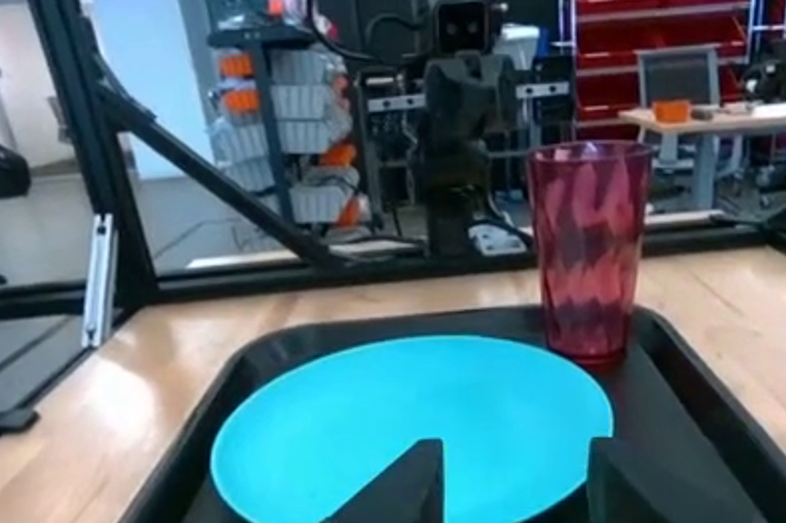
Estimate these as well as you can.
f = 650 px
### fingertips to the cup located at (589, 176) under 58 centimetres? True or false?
True

